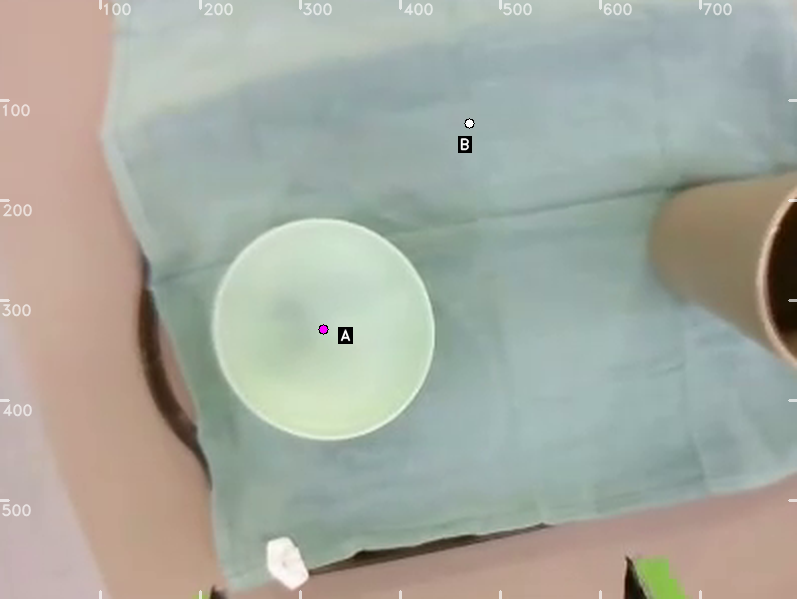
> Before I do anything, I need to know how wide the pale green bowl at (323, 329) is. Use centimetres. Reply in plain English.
I'd estimate 12.3 cm.
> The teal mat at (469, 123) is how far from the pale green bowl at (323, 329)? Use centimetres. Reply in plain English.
Roughly 14.2 cm.
